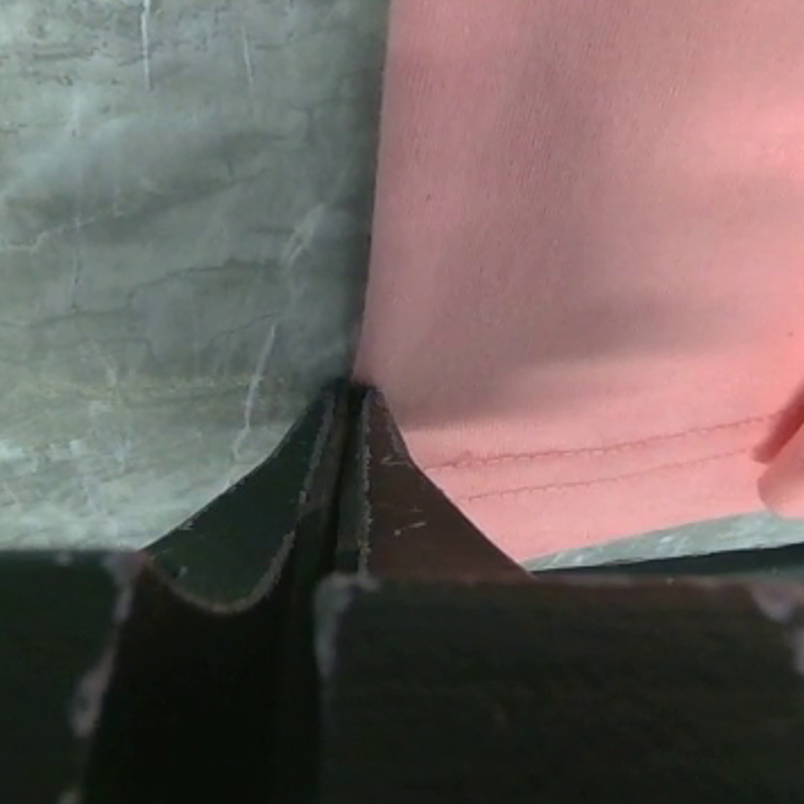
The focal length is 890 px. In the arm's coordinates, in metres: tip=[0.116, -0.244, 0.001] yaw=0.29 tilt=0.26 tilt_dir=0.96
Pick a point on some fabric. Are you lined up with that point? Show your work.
Fabric: at (743, 214)
Going straight down, the gripper lands at: (351, 405)
Offset right in the image: about 0.059 m
Offset up in the image: about 0.036 m
Image right, in the arm's axes = (cos(yaw), sin(yaw)) = (cos(0.29), sin(0.29)) = (0.958, 0.286)
Image up, in the arm's axes = (-sin(yaw), cos(yaw)) = (-0.286, 0.958)
Move = offset right * image right + offset up * image up = 0.059 * (0.958, 0.286) + 0.036 * (-0.286, 0.958) = (0.046, 0.051) m
New position = tip + move = (0.116, -0.244) + (0.046, 0.051) = (0.162, -0.193) m
Length of the move = sqrt(0.046^2 + 0.051^2) = 0.069 m
Lined up (within 0.02 m)? 0.069 >= 0.02, so no
